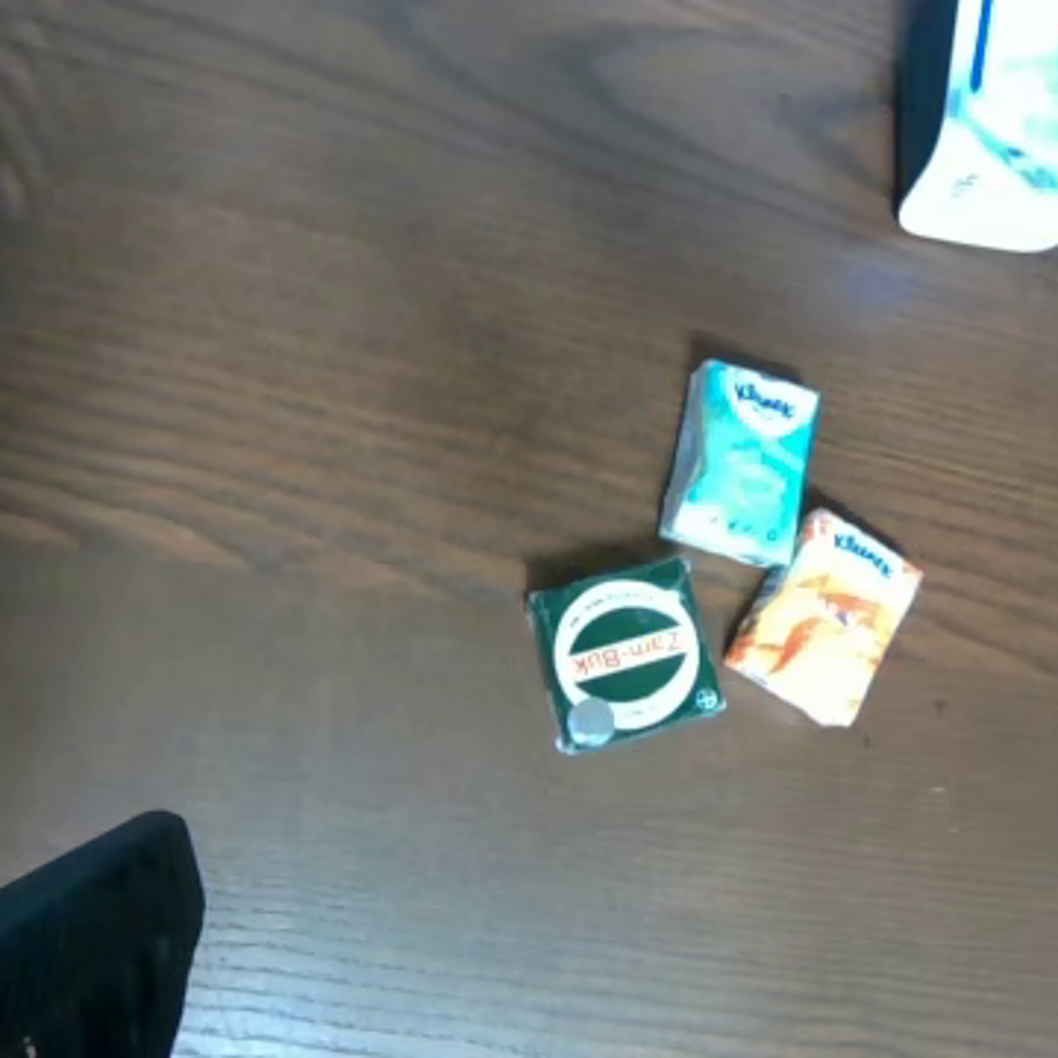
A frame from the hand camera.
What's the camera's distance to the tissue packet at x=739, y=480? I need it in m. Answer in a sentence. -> The distance between the lens and the tissue packet at x=739, y=480 is 0.375 metres.
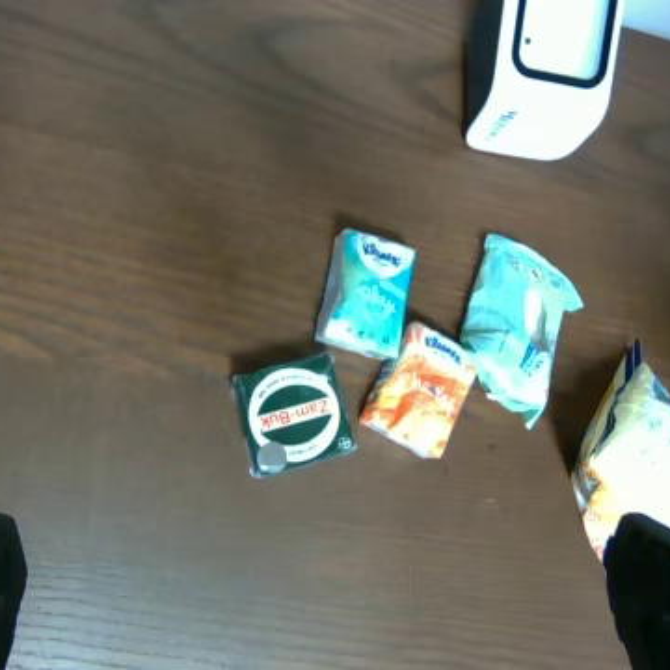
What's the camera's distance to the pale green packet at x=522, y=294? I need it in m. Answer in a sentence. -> The distance between the lens and the pale green packet at x=522, y=294 is 0.405 metres.
